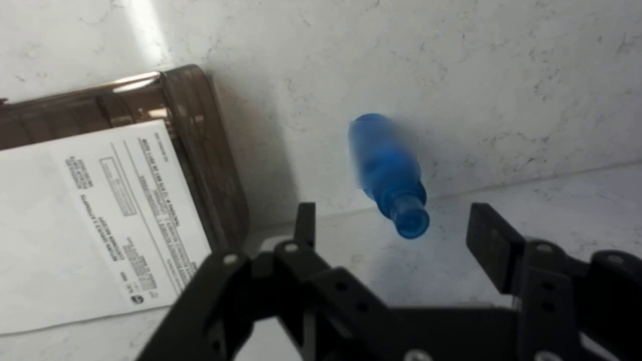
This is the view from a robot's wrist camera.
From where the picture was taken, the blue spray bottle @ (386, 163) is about 0.176 m away.
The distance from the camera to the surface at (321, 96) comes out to 0.253 m.
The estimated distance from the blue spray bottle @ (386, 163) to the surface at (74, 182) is 0.161 m.
